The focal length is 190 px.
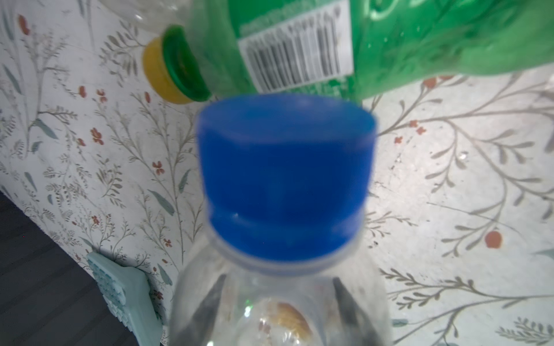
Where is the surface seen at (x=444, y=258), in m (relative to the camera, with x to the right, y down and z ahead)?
(0.101, 0.048, 0.118)

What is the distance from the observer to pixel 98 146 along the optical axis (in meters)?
0.20

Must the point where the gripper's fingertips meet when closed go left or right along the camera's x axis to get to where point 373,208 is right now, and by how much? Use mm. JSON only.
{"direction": "right", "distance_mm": 61}

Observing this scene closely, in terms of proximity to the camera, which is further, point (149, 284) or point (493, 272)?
point (149, 284)

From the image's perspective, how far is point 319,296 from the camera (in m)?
0.14

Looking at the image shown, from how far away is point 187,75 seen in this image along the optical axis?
91mm

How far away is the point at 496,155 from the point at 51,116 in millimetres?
373

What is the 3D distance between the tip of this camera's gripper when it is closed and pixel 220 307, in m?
0.03

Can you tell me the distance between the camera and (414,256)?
0.12 m

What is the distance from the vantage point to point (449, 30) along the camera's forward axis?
0.08 metres

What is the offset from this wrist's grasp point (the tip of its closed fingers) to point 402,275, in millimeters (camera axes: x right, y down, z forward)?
(86, 14, 37)

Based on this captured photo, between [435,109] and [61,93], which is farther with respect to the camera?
[61,93]

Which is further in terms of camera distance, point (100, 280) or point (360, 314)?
point (100, 280)

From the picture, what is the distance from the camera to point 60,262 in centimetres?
38.3

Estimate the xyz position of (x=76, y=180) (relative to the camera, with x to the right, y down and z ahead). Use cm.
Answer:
(-25.0, 0.9, 24.1)

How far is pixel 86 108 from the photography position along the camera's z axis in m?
0.19

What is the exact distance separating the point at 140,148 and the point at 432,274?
245 millimetres

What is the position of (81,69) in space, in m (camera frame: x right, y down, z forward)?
(-0.171, -0.085, 0.170)

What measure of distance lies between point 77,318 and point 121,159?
35.9 centimetres

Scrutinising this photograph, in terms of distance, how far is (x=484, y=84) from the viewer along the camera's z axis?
0.09 meters

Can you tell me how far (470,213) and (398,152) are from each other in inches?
1.91

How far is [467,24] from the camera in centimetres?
7.7

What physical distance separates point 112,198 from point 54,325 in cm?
30.0

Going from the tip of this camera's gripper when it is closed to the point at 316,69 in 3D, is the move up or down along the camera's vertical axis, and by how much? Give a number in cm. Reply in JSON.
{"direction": "up", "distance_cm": 7.9}

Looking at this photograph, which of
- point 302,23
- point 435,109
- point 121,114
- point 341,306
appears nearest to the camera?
point 302,23

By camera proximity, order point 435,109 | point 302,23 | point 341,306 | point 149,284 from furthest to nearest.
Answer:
point 149,284 → point 435,109 → point 341,306 → point 302,23

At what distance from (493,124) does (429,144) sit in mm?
25
